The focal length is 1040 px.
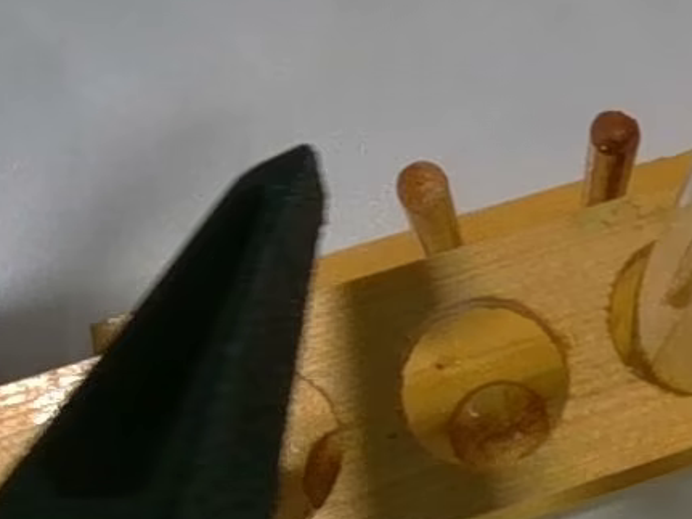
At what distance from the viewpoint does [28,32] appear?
0.865 feet

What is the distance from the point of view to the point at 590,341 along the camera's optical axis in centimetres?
13.0

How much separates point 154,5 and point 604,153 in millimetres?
144

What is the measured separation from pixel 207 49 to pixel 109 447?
18.2 cm

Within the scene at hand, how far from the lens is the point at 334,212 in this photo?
0.236 metres

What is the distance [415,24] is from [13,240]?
102 mm

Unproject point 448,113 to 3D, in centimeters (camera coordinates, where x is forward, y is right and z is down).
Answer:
(23.7, 2.4, -3.4)

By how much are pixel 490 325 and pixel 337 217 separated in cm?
10.3

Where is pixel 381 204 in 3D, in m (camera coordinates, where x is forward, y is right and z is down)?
(0.234, 0.009, -0.012)

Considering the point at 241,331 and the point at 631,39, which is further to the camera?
the point at 631,39

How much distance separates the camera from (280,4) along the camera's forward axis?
253 mm

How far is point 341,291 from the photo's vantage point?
139mm

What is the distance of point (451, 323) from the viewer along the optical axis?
0.137m

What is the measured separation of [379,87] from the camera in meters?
0.242

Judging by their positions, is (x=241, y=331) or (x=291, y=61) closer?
(x=241, y=331)

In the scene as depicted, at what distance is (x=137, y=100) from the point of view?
0.253 m

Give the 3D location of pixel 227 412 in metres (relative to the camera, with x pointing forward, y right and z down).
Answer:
(0.087, -0.009, 0.012)

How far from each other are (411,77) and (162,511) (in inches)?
6.97

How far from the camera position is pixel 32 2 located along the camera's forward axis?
10.46 inches

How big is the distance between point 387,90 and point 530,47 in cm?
3.5
